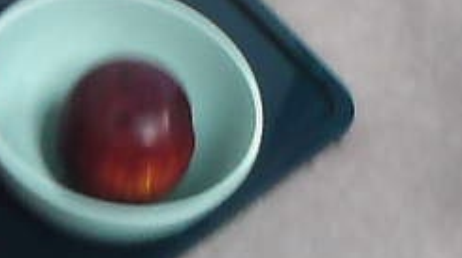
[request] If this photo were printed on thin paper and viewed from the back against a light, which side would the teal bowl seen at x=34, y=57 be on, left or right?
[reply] right
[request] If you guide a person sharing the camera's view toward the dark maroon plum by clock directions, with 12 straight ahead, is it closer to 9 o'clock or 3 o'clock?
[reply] 9 o'clock
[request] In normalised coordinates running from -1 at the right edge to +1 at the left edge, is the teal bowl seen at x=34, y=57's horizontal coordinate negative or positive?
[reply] positive
